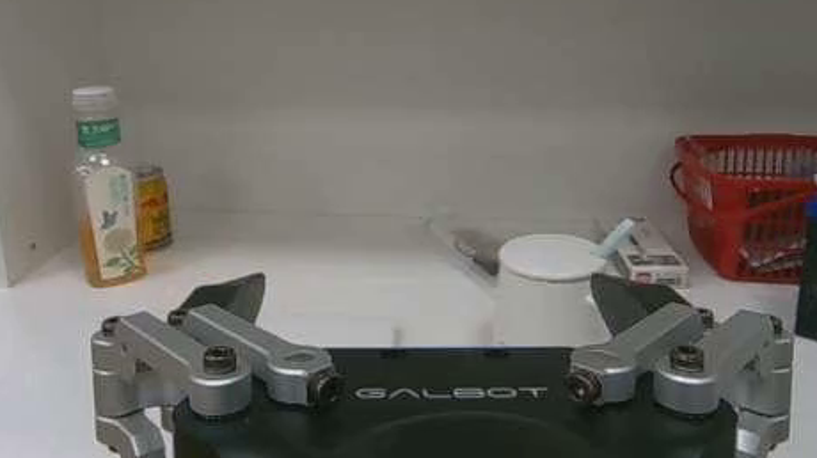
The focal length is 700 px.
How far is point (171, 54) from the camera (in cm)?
89.2
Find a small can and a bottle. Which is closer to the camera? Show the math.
Small can: at (155, 231), depth ≈ 79.9 cm
Bottle: at (112, 260), depth ≈ 71.5 cm
Depths: 71.5 < 79.9
Answer: bottle
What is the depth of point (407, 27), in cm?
85.0
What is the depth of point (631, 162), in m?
0.86
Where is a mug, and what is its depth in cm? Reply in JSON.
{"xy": [546, 307], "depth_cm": 52.5}
